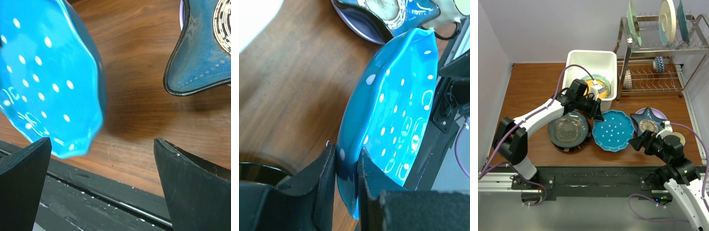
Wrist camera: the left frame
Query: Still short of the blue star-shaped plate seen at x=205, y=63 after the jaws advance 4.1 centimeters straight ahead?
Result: Yes.
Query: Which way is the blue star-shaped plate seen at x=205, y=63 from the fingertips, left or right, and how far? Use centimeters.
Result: Right: 9.8 centimeters.
